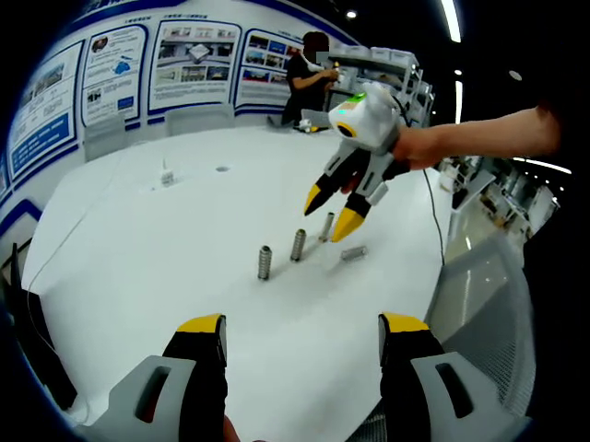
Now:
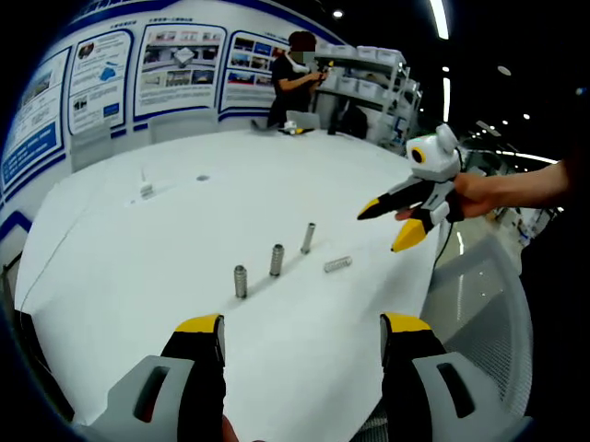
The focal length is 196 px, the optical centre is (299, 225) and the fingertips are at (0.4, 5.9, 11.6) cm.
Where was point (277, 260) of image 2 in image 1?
[299, 244]
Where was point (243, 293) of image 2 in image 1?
[265, 275]
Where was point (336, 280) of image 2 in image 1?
[352, 268]
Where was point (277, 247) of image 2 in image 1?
[300, 231]
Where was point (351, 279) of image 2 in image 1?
[366, 269]
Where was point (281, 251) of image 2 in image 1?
[303, 236]
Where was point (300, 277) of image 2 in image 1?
[319, 263]
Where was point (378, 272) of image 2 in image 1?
[392, 262]
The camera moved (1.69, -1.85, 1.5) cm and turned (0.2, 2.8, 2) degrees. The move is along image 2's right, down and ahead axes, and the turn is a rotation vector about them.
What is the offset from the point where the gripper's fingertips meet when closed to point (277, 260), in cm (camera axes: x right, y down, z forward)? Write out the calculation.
Same point in image 1: (299, 244)
Lens distortion: small
Without the rotation = (299, 244) rotated by (-0.2, -2.8, -2) degrees = (290, 245)
Shift in y = 245 − 260 = -15 px
Pixels from centre = 245 − 225 = 20 px
Depth = (focal length × move down − pixels from centre × move ahead) / shift = (196 × (-1.85) − 20 × 1.5) / (-15) = (-362.6 − 30) / (-15) = -392.6 / (-15) = 26.2 cm
Right of the camera = (x − centre x) × depth / focal length = (277 − 299) × 26.2 / 196 = -2.9 cm
Down from the camera = (y − centre y) × depth / focal length = (260 − 225) × 26.2 / 196 = 4.7 cm
Offset = (right, down, depth) − fingertips = (-2.9, 4.7, 26.2) − (0.4, 5.9, 11.6) = (-3.3, -1.2, 14.6) cm
Between the fingers? no
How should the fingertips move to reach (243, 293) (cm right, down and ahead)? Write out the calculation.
Same point in image 1: (265, 275)
Lens distortion: too large to triangulate
Depth by eye ≈ 23.5 cm
Right of the camera ≈ -7.1 cm
Down from the camera ≈ 8.8 cm
Offset = (right, down, depth) − fingertips = (-7.1, 8.8, 23.5) − (0.4, 5.9, 11.6) = (-7.5, 2.9, 11.9) cm
Between the fingers? no
